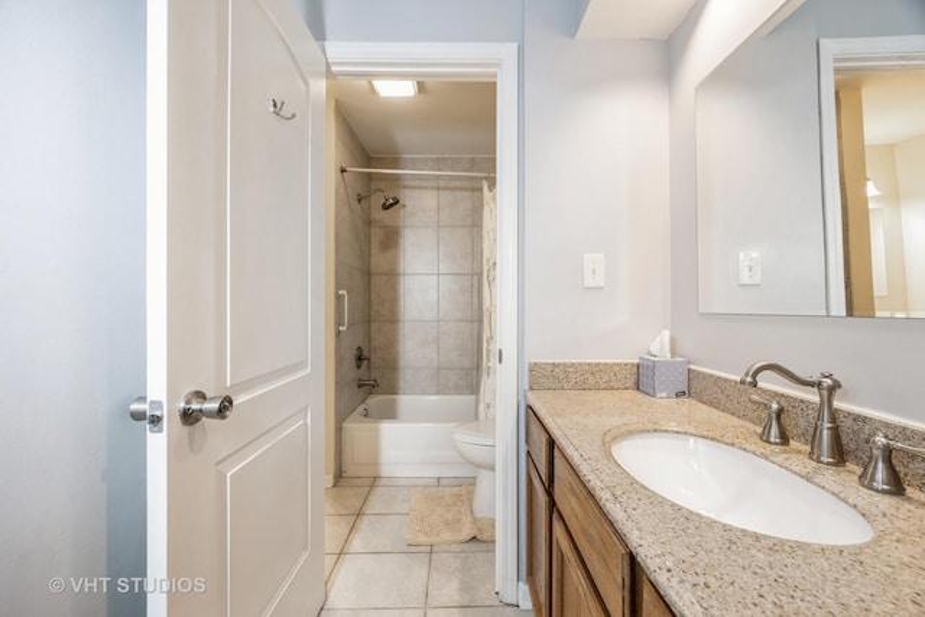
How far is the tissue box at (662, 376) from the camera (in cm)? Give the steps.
Endpoints: (637, 376), (688, 376)
Real span ≈ 17.1 cm
Apparent span = 688 - 637 = 51 px
Focal length ≈ 390 px
Depth = focal length * real span / apparent span = 390 * 17.1 / 51 = 130.8 cm
